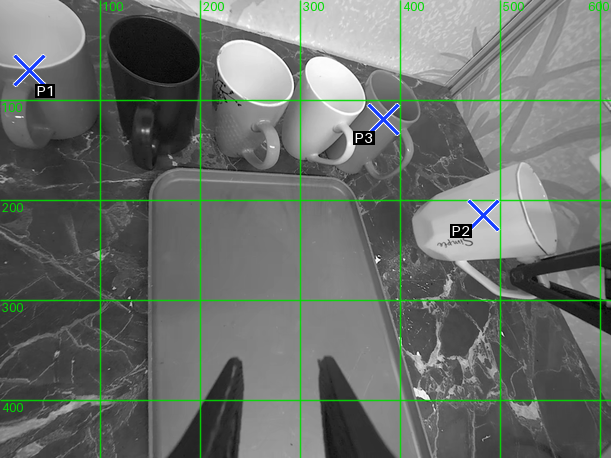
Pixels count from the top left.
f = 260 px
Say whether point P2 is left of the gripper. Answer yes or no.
No
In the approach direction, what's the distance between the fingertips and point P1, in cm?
Approximately 16.9 cm
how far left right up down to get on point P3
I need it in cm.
Right 13.0 cm; up 4.9 cm
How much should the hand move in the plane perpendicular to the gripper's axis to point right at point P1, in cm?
Left 19.0 cm; up 9.5 cm
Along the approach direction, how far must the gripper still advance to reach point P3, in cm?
Approximately 28.0 cm
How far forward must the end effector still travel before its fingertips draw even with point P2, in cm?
Approximately 16.4 cm
